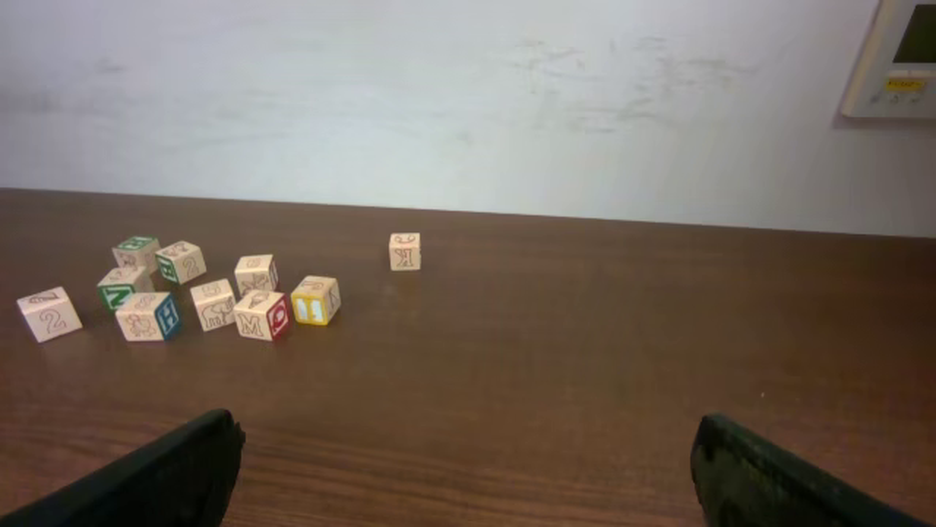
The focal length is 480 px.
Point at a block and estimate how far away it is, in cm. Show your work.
Position in the image: (47, 308)
Opposite edges: (42, 292), (57, 335)
Apparent size = sqrt((57 - 42)^2 + (335 - 292)^2) = 46 px
Physical size: about 3.8 cm
Depth = focal length * physical size / apparent size = 480 * 3.8 / 46 = 39.7 cm
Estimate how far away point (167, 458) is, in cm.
7.3
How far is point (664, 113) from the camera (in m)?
0.548
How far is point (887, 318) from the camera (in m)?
0.429
